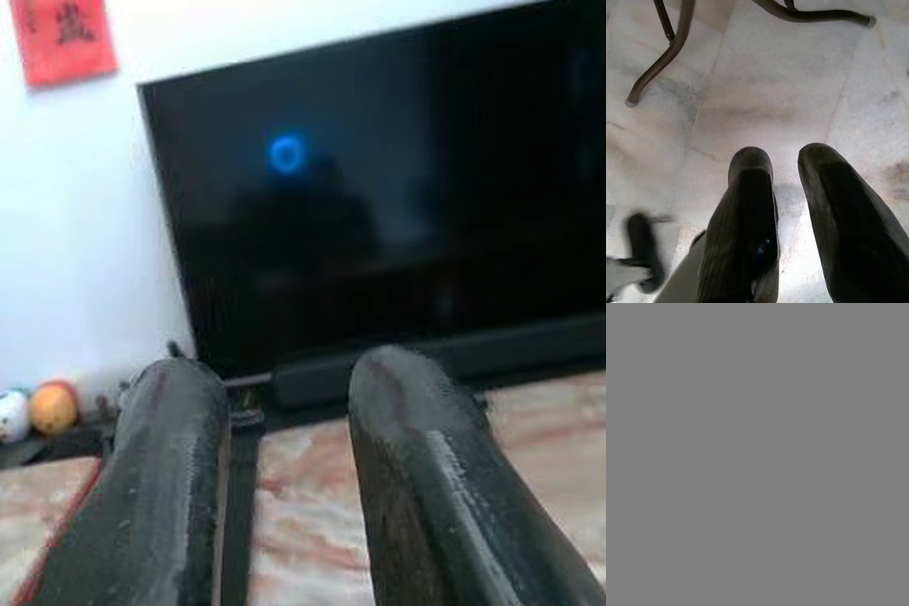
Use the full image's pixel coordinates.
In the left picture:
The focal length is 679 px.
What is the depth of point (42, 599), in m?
0.061
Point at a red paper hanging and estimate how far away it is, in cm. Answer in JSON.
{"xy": [59, 15], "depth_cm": 140.9}
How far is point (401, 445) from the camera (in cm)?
7.4
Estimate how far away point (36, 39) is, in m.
1.424
